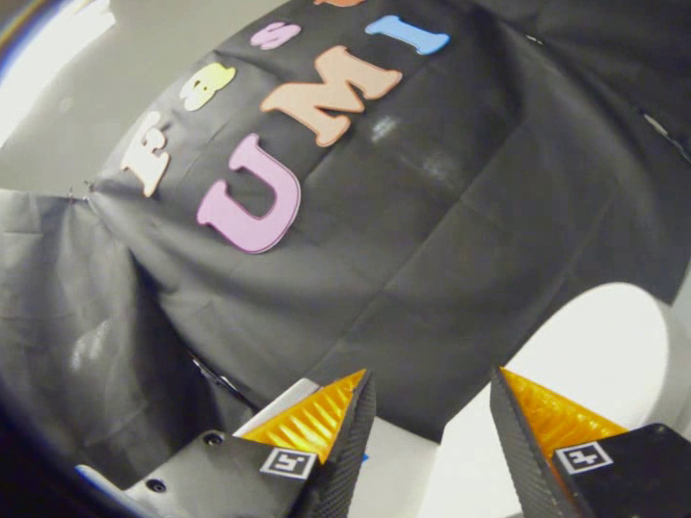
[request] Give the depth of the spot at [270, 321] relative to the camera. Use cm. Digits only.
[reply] 77.7
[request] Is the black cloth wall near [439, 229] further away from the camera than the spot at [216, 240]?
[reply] Nope.
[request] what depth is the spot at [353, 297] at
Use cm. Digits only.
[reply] 73.1
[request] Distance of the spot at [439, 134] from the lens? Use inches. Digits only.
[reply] 28.1
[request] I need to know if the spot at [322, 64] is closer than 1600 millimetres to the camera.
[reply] Yep.
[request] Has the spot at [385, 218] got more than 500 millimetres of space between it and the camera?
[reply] Yep.
